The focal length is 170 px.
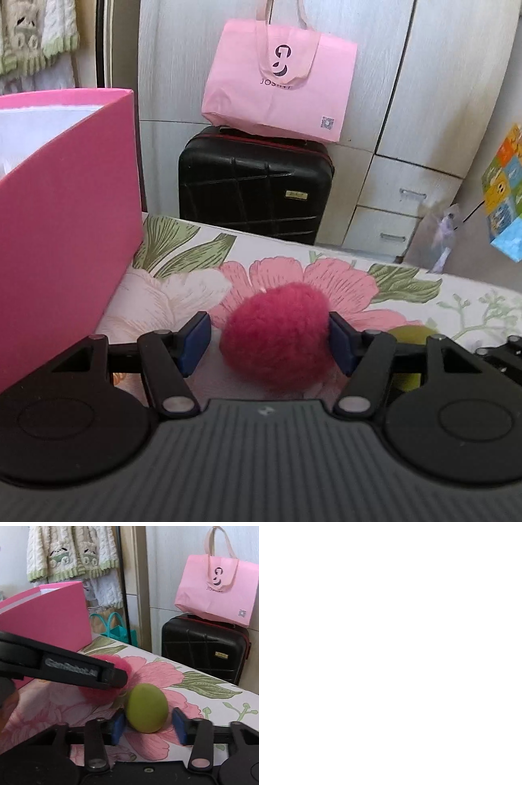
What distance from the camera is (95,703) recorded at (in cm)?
18.6

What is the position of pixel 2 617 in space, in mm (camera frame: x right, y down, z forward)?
(-161, -52, 175)

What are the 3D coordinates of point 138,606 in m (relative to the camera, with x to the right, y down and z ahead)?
(0.058, -0.335, 1.165)

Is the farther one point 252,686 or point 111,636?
point 111,636

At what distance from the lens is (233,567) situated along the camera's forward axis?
0.522 meters

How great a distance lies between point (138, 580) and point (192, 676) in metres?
1.010

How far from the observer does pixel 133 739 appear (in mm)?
142

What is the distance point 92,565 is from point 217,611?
76.5 cm

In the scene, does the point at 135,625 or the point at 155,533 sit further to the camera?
the point at 135,625

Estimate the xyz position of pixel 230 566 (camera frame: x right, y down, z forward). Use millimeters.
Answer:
(371, -353, 526)

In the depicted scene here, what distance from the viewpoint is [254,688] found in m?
0.746

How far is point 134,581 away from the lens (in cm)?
108.6

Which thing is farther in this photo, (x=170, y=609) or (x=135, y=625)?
(x=135, y=625)

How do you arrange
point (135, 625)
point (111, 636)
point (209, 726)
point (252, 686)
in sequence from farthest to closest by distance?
point (135, 625) > point (111, 636) > point (252, 686) > point (209, 726)

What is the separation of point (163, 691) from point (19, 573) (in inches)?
62.35

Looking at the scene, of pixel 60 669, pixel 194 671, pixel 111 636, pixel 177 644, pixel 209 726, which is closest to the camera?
pixel 209 726

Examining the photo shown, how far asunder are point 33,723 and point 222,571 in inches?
28.45

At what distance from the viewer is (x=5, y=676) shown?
9.1 centimetres

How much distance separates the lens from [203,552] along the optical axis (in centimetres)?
63.4

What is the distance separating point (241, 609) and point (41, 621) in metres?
0.604

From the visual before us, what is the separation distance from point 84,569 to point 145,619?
557 millimetres

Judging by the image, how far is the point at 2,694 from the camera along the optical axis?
89 millimetres

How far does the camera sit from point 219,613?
0.577 meters
